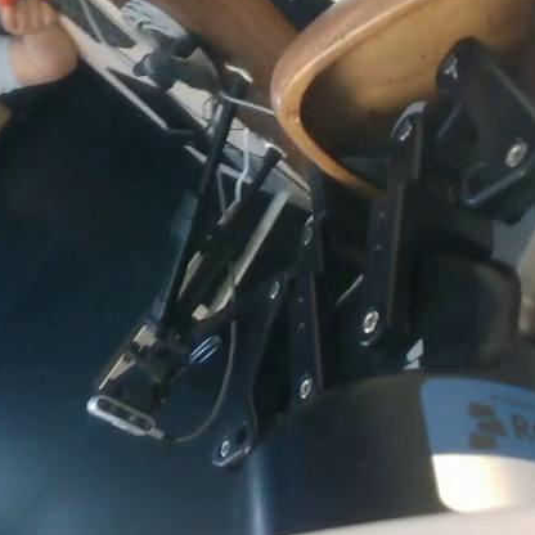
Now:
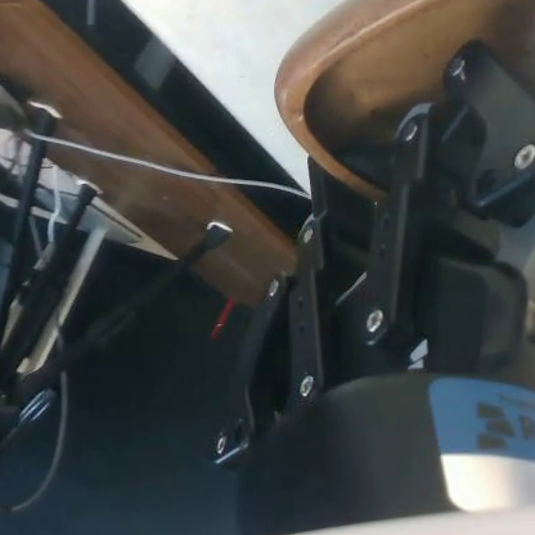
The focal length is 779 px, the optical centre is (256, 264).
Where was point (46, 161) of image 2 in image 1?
[238, 123]
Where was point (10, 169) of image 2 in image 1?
[207, 128]
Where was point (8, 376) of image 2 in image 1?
[183, 319]
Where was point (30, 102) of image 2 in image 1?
[226, 65]
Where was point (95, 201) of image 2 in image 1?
[280, 164]
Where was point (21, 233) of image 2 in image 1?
[206, 188]
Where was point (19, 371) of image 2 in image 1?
[196, 316]
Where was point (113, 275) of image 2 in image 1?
[292, 238]
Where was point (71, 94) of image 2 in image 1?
[262, 59]
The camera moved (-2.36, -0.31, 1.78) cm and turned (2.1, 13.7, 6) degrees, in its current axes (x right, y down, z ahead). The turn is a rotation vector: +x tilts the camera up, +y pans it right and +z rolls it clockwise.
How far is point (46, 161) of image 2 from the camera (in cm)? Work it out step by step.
In image 1: (238, 123)
Lens distortion: small
Corrected for the turn = (238, 123) rotated by (-2.1, -13.7, -6) degrees = (34, 160)
Parallax in x = 34 - 46 = -12 px
Pixels from centre = 34 - 256 = -222 px
Depth = (focal length * move right - pixels from centre * move ahead) / parallax = (779 * (-2.36) - (-222) * 1.78) / (-12) = (-1838.44 - (-395.16)) / (-12) = -1443.28 / (-12) = 120.3 cm
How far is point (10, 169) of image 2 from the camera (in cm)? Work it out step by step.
In image 1: (207, 128)
Lens distortion: small
Corrected for the turn = (207, 128) rotated by (-2.1, -13.7, -6) degrees = (1, 168)
Parallax in x = 1 - 10 = -9 px, too small to triangulate
Depth ~ 131.8 cm
